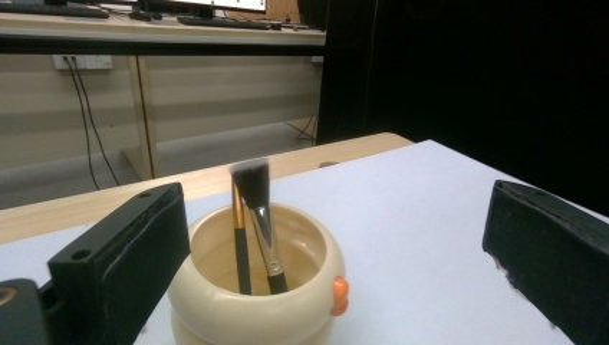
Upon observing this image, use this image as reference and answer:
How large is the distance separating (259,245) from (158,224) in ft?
0.453

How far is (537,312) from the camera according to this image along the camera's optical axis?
0.929ft

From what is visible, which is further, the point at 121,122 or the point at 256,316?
the point at 121,122

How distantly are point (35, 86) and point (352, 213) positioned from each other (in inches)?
48.96

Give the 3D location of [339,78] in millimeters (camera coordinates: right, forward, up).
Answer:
(157, 1412, 428)

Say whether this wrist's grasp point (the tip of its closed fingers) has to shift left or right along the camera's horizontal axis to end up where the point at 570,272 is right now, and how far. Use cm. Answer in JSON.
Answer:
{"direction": "right", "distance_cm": 4.8}

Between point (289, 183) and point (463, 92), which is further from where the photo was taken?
point (463, 92)

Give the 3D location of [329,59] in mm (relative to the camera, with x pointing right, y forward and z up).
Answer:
(107, 1348, 489)

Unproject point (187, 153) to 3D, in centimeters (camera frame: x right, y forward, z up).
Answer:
(-64.0, 169.6, 10.7)

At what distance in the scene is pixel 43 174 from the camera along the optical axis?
4.339 ft

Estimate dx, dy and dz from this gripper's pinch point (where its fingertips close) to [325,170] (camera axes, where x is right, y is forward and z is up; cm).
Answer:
(2.2, 36.6, 1.1)

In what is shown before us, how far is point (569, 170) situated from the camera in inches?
33.61

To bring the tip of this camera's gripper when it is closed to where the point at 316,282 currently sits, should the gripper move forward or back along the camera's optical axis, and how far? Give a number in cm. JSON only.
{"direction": "forward", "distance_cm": 4.6}

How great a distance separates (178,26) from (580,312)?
1488 mm

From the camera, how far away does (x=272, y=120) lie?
1.799 m

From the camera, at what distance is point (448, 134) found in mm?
1166

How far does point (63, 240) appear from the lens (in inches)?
11.43

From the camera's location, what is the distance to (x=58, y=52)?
782 mm

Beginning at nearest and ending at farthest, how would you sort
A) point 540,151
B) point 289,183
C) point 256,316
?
point 256,316
point 289,183
point 540,151

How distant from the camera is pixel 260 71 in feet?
5.279

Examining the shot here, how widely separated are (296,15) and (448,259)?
2.129 m

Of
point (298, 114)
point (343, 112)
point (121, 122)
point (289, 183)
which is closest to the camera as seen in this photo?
point (289, 183)

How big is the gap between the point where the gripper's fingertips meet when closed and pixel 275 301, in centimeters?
6.8

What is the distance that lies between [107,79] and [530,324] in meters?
1.414

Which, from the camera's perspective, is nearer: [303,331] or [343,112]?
[303,331]

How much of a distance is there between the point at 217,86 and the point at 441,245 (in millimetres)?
1375

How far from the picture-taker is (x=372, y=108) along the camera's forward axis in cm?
153.4
